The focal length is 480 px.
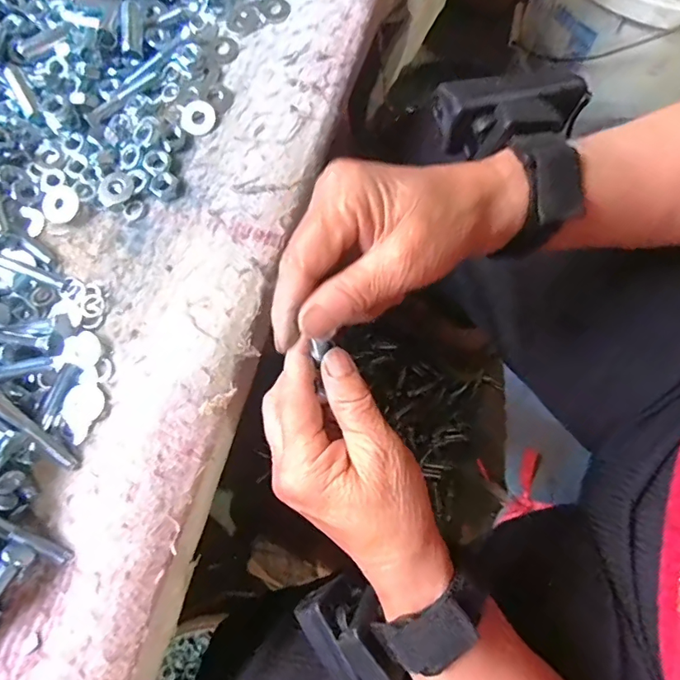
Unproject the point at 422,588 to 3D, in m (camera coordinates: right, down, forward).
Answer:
(0.037, 0.112, 0.214)

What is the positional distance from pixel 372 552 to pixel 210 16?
0.37 m

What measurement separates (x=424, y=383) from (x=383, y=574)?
1.806 ft

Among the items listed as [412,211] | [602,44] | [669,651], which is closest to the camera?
[412,211]

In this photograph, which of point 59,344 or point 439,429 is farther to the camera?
point 439,429

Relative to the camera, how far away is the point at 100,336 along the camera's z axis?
27.9 centimetres

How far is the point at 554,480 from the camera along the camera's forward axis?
0.41 metres

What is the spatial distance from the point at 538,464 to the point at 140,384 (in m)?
0.34

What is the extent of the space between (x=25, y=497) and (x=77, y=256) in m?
0.14

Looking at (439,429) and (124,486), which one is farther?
(439,429)

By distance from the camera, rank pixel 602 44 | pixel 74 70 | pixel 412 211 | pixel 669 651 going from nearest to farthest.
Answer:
1. pixel 412 211
2. pixel 669 651
3. pixel 74 70
4. pixel 602 44

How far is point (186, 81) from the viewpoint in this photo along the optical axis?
12.72 inches

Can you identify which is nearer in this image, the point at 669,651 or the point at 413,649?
the point at 413,649

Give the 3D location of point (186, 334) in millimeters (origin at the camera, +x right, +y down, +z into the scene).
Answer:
(-88, -3, 273)

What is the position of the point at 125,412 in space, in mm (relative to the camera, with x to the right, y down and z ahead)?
(-119, 40, 263)

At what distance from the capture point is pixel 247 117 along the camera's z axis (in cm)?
31.3

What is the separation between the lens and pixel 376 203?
199 millimetres

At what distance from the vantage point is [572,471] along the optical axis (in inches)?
15.93

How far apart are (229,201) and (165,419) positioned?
0.14 m

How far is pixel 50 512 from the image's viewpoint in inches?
9.99

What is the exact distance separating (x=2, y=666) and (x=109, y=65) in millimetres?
357

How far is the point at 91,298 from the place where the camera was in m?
0.28

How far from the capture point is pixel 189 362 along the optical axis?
0.876 ft
